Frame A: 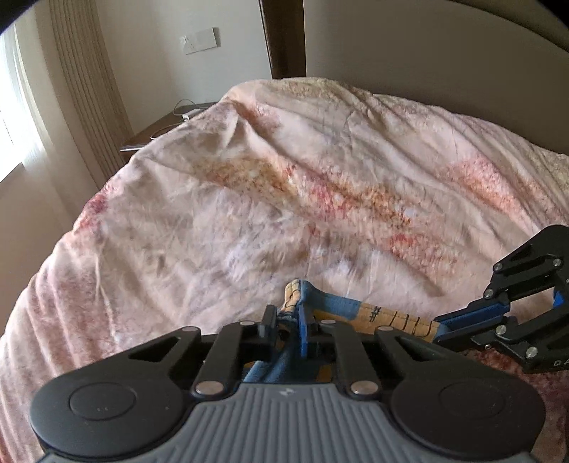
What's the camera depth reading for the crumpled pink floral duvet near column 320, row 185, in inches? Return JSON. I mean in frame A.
{"answer_in": 11.3}
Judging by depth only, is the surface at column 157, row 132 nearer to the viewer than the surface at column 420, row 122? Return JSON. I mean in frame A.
{"answer": false}
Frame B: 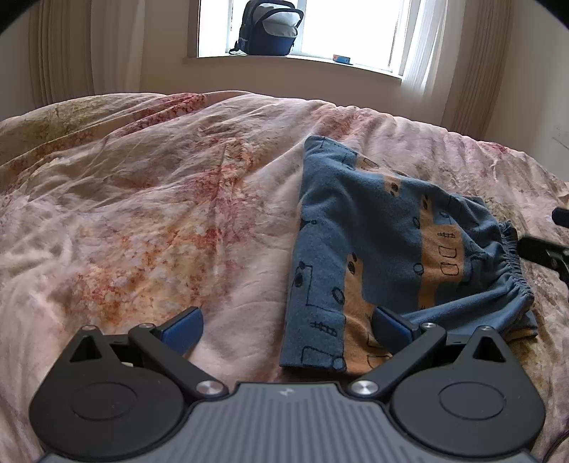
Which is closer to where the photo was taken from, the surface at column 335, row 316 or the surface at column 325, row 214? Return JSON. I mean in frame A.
{"answer": "surface at column 335, row 316"}
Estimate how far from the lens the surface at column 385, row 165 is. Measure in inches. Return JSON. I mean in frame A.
{"answer_in": 12.6}
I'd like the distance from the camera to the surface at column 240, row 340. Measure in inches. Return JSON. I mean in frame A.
{"answer_in": 3.2}
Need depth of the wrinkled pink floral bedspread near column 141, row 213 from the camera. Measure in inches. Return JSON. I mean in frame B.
{"answer_in": 8.0}
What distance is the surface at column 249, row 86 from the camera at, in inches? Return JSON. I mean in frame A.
{"answer_in": 19.7}
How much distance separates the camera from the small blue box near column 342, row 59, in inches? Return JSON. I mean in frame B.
{"answer_in": 56.8}
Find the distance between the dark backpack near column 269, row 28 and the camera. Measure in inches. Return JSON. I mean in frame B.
{"answer_in": 46.0}
